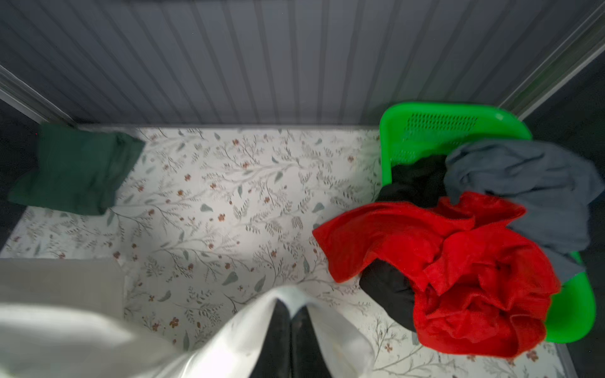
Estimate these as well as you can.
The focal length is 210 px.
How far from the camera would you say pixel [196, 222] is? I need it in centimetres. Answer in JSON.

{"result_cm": 47.8}

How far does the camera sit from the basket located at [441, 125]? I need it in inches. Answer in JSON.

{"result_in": 17.9}

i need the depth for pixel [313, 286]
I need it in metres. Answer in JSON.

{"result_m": 0.407}

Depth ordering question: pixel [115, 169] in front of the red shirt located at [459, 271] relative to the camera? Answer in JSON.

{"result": false}

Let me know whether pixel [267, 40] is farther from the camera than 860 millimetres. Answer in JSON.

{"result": false}

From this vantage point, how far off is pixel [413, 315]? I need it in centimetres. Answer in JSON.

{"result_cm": 28.9}

